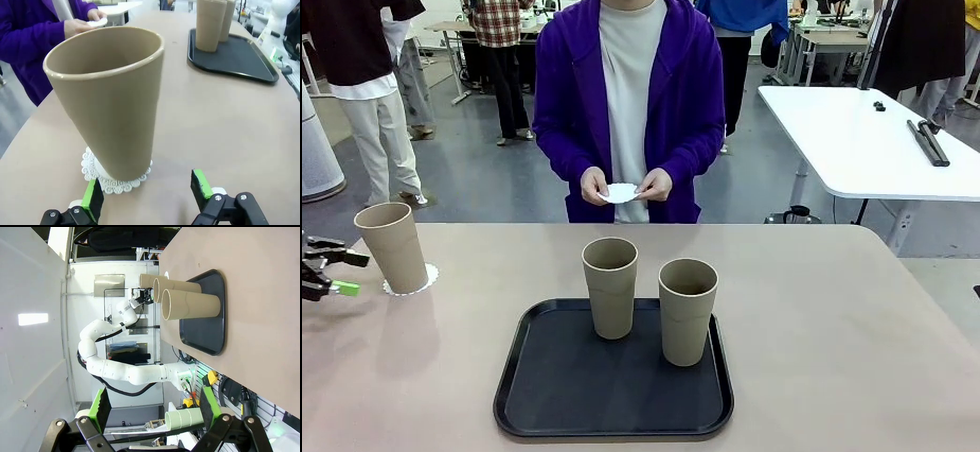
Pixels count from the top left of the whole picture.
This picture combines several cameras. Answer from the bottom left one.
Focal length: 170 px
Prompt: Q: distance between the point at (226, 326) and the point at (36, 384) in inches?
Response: approximately 117.1 in

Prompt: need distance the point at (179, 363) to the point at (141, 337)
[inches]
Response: approximately 128.5 in

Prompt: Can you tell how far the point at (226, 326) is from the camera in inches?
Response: approximately 17.4 in

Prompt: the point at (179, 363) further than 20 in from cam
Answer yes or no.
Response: yes

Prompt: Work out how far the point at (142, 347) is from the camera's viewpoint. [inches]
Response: approximately 168.4 in

